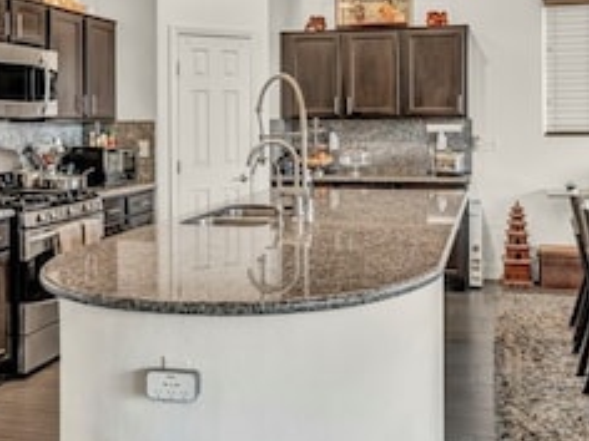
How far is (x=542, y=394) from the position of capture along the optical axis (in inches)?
151

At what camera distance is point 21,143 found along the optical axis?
5.18m

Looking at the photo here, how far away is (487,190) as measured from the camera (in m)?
6.42

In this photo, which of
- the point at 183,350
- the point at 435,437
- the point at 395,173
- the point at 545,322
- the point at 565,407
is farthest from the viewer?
the point at 395,173

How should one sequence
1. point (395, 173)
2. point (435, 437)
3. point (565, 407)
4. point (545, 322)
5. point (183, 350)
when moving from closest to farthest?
point (183, 350)
point (435, 437)
point (565, 407)
point (545, 322)
point (395, 173)

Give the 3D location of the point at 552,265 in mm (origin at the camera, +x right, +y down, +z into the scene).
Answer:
(2030, 334, 6046)

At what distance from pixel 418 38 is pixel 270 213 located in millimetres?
2865

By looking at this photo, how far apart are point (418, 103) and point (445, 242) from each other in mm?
3601

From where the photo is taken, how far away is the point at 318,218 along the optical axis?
344 centimetres

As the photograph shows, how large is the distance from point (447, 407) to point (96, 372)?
6.75 ft

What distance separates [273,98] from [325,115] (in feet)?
1.53

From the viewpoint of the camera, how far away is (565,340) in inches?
186

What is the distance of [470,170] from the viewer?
638 centimetres

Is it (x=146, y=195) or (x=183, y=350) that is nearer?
(x=183, y=350)

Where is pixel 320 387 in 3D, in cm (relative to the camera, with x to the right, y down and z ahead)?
(7, 42, 205)

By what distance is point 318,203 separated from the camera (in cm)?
407

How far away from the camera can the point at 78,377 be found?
2.20 m

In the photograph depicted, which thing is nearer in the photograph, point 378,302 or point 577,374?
point 378,302

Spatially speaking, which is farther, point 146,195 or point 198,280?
point 146,195

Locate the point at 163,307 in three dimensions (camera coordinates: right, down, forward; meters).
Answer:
(-0.31, 0.20, 1.92)

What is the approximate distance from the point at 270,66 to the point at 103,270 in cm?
430

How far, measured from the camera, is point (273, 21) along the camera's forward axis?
20.9 feet

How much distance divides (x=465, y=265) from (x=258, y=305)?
4393 mm
